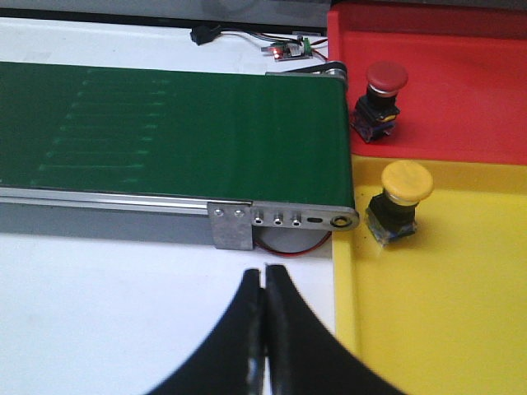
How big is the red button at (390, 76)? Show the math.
Physical size ≈ 3.7 cm
Endpoints: (366, 76), (408, 76)
Apparent size = 408 − 366 = 42 px
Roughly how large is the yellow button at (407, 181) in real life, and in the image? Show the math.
Physical size ≈ 3.6 cm
Endpoints: (395, 161), (419, 201)
Apparent size = √((419 − 395)² + (201 − 161)²) = 47 px
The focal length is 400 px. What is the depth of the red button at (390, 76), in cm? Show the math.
Distance from the camera = focal length × physical size / apparent size = 400 × 3.7 / 42 = 35.2 cm
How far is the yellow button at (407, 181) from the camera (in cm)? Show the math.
Distance from the camera = focal length × physical size / apparent size = 400 × 3.6 / 47 = 30.6 cm
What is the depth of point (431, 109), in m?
0.456
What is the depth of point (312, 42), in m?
0.539
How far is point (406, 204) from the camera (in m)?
0.307
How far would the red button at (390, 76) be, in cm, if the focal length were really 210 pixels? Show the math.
Distance from the camera = focal length × physical size / apparent size = 210 × 3.7 / 42 = 18.5 cm
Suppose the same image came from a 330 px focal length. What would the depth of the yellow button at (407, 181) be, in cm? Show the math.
Distance from the camera = focal length × physical size / apparent size = 330 × 3.6 / 47 = 25.3 cm
